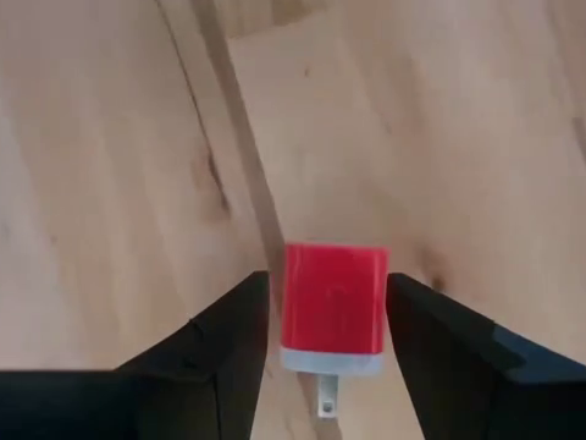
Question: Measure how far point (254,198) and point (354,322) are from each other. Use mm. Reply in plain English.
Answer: The distance of point (254,198) from point (354,322) is about 64 mm.

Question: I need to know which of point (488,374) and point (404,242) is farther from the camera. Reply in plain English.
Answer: Comparing point (488,374) with point (404,242), the object at greater depth is point (404,242).

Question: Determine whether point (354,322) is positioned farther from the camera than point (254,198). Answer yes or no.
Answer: no

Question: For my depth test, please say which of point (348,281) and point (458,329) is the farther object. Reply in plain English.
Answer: In terms of distance to the camera, between point (348,281) and point (458,329) the larger belongs to point (348,281).

